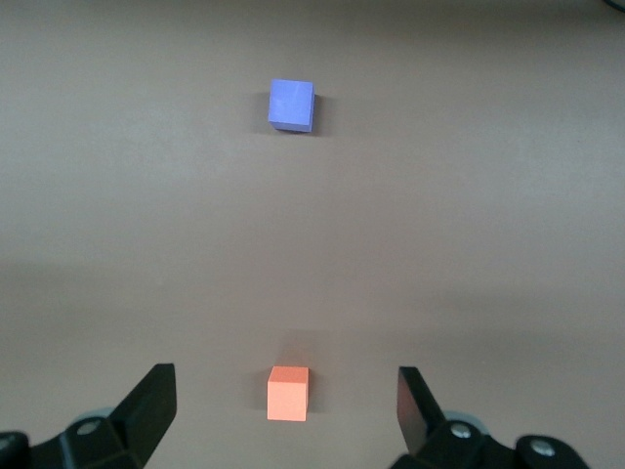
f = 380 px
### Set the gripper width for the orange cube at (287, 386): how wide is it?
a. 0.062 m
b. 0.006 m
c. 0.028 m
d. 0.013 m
a

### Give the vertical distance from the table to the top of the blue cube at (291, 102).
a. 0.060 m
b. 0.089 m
a

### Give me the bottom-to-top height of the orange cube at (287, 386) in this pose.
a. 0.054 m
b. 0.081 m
a

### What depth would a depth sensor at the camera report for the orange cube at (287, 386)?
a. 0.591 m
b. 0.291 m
a

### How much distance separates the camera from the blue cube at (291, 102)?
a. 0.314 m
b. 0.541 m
b

